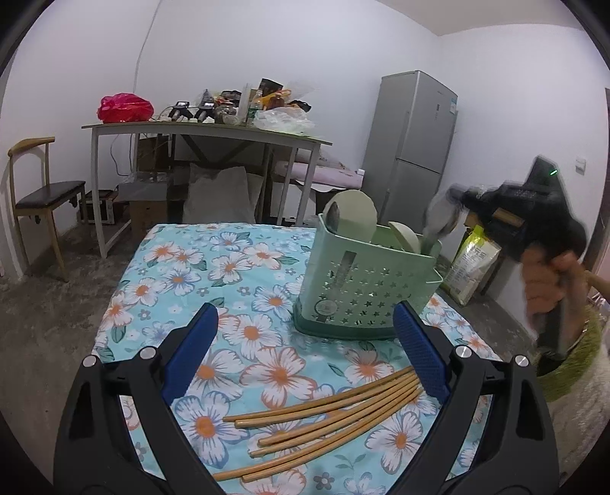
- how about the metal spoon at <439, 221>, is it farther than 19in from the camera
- Nope
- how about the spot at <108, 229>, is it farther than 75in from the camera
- Nope
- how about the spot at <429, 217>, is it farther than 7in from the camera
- Yep
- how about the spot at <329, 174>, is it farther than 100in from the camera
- Nope
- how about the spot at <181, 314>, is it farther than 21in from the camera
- Nope
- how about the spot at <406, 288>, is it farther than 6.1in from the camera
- Yep
